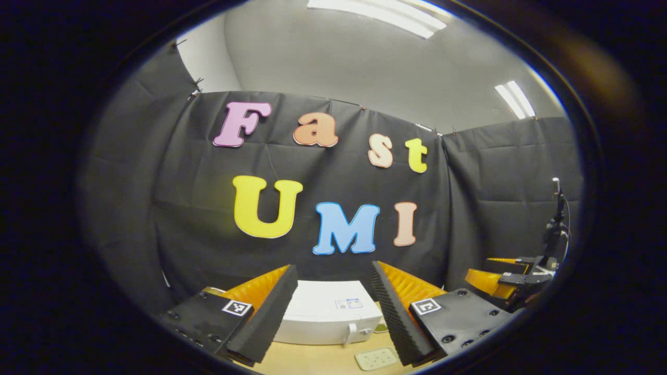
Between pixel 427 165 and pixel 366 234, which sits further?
pixel 427 165

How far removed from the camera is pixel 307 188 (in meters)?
0.869

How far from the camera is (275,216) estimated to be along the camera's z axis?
2.587ft

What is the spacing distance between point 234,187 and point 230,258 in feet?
1.340

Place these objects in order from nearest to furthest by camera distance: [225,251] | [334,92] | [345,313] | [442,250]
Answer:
[345,313] < [225,251] < [442,250] < [334,92]

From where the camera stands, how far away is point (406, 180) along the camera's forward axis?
3.505ft

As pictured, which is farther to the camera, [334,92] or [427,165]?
[334,92]

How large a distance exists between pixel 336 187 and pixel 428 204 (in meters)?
0.700

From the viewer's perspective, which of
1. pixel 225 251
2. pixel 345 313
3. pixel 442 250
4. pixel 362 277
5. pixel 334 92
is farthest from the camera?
pixel 334 92

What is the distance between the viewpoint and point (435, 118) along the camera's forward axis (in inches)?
83.06

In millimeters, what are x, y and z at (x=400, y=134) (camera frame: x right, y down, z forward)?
(524, -500, 1167)

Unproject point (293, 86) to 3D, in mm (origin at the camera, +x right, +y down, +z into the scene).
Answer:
(-632, -1832, 2042)

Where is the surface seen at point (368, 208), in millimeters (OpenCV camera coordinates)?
(196, 117, 939)

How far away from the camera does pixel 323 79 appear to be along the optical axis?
1928 mm

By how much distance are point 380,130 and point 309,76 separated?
1.756m

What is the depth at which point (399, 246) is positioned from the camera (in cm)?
95.2

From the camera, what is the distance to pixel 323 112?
39.79 inches

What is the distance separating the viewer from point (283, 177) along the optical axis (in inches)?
33.02

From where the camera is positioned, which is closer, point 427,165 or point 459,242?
point 459,242

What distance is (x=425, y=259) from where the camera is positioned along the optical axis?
37.57 inches

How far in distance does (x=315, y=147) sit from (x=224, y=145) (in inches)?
20.98

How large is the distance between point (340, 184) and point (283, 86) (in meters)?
2.282

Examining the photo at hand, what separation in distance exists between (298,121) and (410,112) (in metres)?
2.076
